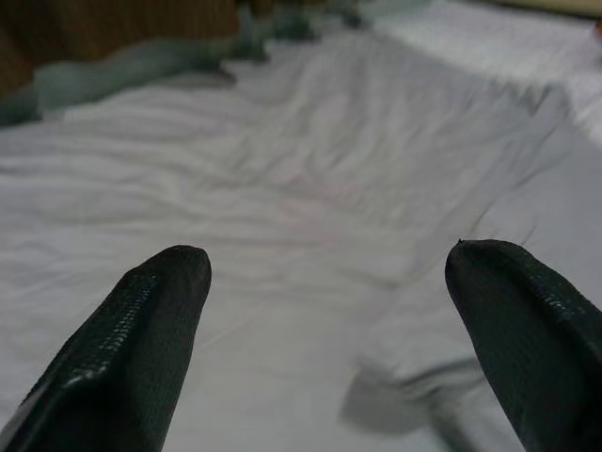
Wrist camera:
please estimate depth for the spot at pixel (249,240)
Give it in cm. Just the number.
44.6
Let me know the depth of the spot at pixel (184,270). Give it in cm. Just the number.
8.6
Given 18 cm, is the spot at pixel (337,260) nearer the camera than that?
Nope
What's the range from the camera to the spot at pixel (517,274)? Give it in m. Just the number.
0.075
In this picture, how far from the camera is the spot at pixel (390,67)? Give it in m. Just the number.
0.773
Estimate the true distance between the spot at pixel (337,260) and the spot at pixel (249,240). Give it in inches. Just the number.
4.2
